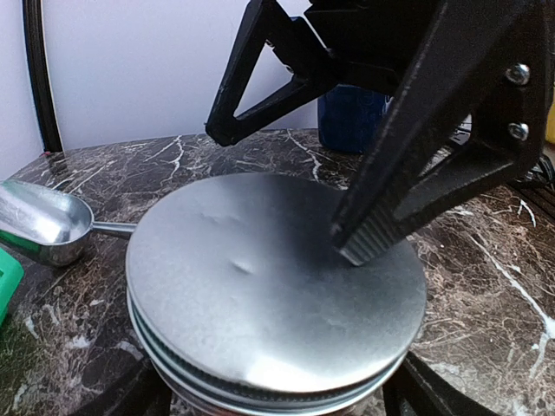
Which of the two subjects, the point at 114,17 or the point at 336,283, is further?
the point at 114,17

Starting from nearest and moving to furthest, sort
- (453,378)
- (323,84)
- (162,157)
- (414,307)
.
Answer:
(414,307) < (453,378) < (323,84) < (162,157)

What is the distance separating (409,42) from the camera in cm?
9.6

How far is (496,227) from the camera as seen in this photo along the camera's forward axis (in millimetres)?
202

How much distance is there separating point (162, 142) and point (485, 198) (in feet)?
1.431

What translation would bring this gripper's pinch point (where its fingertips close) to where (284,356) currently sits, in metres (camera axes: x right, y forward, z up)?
(0.000, -0.038, 0.025)

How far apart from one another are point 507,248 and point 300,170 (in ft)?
0.702

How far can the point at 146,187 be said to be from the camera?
289 millimetres

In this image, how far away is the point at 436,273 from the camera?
16.6 cm

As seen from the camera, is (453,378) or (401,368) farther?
(453,378)

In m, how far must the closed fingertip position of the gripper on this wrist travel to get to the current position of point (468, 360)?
0.097

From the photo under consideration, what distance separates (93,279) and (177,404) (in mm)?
109

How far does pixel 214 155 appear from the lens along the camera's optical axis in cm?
36.6

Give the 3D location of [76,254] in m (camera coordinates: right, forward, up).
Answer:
(-0.132, 0.172, -0.031)

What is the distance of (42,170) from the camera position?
37.3 centimetres

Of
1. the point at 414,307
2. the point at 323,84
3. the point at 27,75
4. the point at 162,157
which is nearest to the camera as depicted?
the point at 414,307

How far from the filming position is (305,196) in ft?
0.325

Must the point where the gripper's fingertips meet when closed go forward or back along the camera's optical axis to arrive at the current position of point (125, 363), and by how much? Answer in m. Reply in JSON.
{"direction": "forward", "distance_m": 0.025}

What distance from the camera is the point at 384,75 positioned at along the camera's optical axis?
12.3 centimetres

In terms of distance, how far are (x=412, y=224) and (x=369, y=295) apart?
0.070 ft

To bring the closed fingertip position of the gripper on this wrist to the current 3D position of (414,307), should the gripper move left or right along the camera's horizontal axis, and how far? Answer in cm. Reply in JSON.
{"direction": "right", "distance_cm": 3.3}

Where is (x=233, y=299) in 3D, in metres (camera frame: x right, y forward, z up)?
(-0.008, 0.064, -0.020)

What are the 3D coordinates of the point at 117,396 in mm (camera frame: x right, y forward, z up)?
(-40, 60, -49)

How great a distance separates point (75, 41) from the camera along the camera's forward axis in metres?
0.432

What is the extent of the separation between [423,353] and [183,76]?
0.537m

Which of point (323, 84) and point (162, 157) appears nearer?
point (323, 84)

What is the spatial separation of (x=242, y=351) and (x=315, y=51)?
0.489 ft
